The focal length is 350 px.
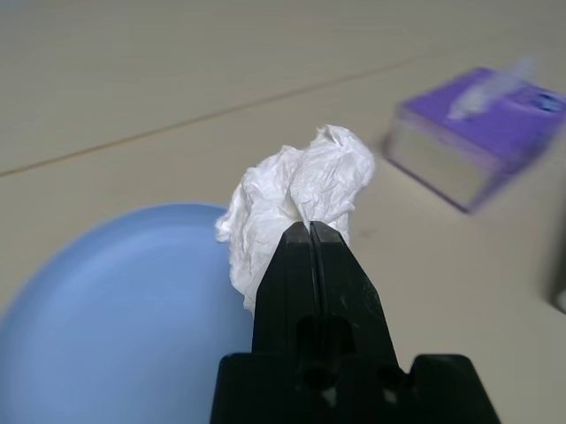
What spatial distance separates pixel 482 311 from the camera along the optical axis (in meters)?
0.238

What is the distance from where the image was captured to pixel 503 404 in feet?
0.655

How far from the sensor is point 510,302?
24.1 cm

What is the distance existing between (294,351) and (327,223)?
0.072 metres

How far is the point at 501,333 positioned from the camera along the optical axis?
0.227 meters

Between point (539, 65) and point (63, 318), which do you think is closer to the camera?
point (63, 318)

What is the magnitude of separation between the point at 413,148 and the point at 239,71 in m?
0.288

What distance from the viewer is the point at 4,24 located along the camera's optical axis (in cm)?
66.0

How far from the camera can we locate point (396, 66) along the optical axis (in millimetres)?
473

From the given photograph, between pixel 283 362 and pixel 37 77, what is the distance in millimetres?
615

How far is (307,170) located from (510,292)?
19.9 cm

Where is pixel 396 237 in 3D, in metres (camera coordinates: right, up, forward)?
(0.091, -0.023, 0.284)

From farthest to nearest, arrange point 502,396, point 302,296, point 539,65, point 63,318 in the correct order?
1. point 539,65
2. point 63,318
3. point 502,396
4. point 302,296

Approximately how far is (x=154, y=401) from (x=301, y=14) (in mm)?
629

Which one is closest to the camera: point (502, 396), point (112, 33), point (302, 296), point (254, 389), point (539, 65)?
point (254, 389)

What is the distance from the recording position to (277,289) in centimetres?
8.9

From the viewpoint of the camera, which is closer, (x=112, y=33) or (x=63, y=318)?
(x=63, y=318)

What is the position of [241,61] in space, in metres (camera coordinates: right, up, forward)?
(-0.063, 0.216, 0.505)

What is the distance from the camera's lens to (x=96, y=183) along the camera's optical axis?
34.4cm

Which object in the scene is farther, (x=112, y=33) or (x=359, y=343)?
(x=112, y=33)

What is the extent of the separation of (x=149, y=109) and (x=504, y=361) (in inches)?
17.07

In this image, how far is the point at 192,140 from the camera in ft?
1.261

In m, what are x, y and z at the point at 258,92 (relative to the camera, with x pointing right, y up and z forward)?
(-0.033, 0.150, 0.445)
